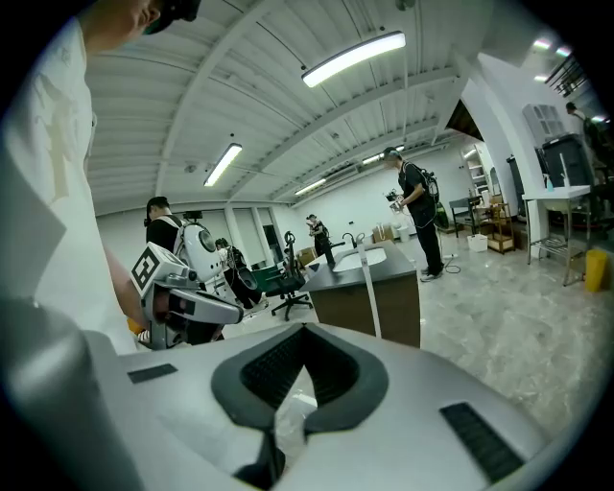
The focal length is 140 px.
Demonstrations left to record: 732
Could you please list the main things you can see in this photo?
I can see a gripper, several people wearing dark clothes or backpacks, an office chair, a counter with a sink, a metal-legged table, a yellow bin and ceiling lights.
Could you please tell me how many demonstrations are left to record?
There are 732 demonstrations left to record.
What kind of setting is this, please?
A large indoor workspace
Please report the distance between the lens and the point at (370, 298).
Roughly 481 mm.
Say the depth of the surface at (423, 279).
Roughly 1607 mm.
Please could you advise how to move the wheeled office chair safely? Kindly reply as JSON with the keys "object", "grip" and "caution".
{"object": "office chair", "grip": "hold the backrest and push gently so that it rolls", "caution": "keep clear of the people and the counter nearby"}
If I drew a straight line from the point at (370, 298) to the surface at (386, 271), how long would it be?
Roughly 118 mm.
